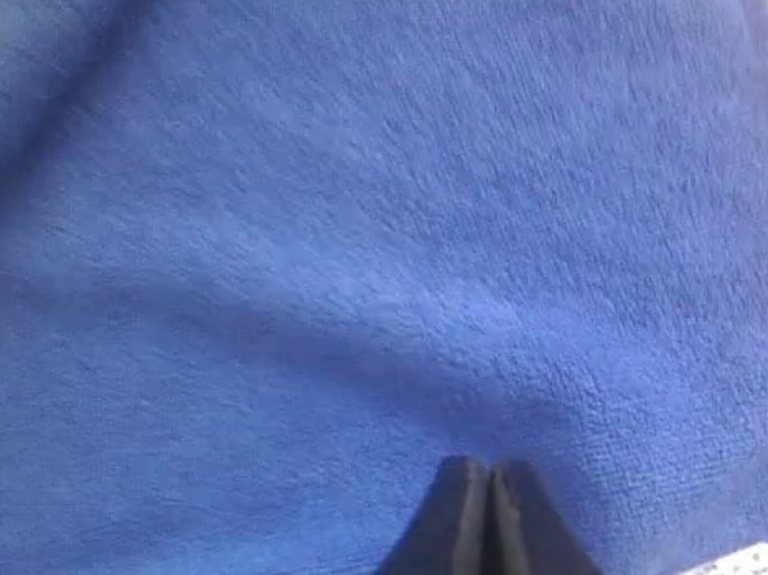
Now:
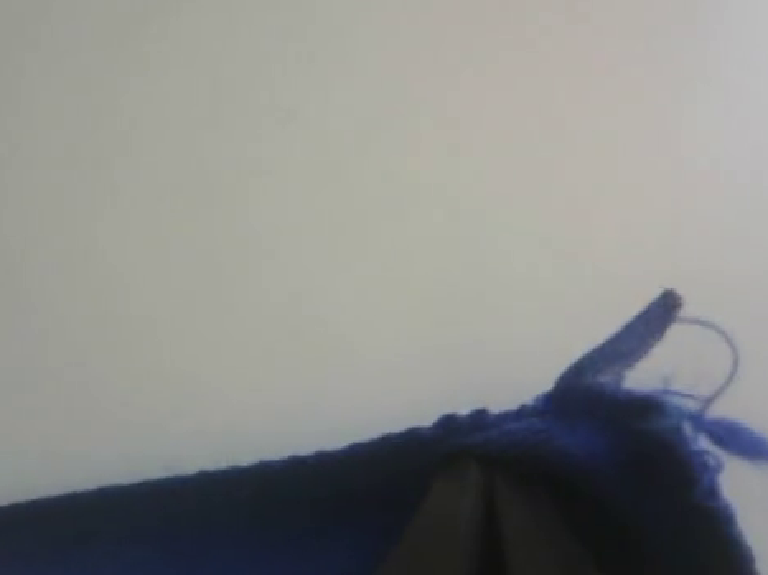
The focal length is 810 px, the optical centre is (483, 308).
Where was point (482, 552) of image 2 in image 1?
on the gripper
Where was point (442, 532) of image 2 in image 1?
on the gripper
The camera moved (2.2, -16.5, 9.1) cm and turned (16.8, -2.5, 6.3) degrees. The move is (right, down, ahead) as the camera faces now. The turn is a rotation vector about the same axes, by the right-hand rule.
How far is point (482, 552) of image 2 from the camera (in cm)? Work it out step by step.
In image 1: it moves with the camera, so can't triangulate
Depth by eye ≈ 9.4 cm
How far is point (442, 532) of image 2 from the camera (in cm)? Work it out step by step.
In image 1: it moves with the camera, so can't triangulate
Depth by eye ≈ 9.3 cm
